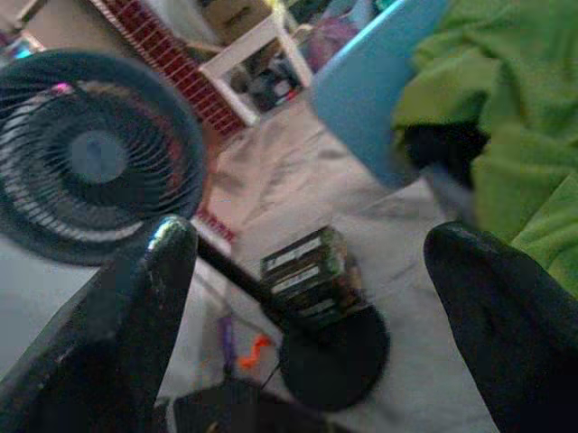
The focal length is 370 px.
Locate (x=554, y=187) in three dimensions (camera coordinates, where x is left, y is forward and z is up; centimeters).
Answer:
(-13.4, 18.6, 1.5)

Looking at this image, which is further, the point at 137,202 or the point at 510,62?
the point at 137,202

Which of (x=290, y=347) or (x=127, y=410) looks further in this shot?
(x=290, y=347)

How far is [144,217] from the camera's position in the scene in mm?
484

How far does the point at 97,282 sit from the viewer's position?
6.6 cm

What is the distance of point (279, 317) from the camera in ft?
2.68

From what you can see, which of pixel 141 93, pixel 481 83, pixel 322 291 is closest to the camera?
pixel 481 83

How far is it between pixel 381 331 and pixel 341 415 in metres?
0.21

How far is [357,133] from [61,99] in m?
0.35

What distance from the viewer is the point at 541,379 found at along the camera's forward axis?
0.06 metres

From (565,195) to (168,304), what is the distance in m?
0.19

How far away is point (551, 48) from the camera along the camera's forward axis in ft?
0.85

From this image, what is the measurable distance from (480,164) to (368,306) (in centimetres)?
74.0

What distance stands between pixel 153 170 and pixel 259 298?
1.266 ft

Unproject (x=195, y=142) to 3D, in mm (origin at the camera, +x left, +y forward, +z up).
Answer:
(127, 486, 98)

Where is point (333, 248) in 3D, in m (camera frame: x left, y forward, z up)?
(-0.103, 0.903, -0.080)

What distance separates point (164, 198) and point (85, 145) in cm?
11.3

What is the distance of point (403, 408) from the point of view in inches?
30.60

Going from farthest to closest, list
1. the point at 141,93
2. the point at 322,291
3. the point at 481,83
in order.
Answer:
the point at 322,291
the point at 141,93
the point at 481,83

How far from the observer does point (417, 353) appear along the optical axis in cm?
81.4

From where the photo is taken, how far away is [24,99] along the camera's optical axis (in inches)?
16.57

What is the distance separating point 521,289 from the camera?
65mm

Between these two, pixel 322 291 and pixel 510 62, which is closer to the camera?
pixel 510 62
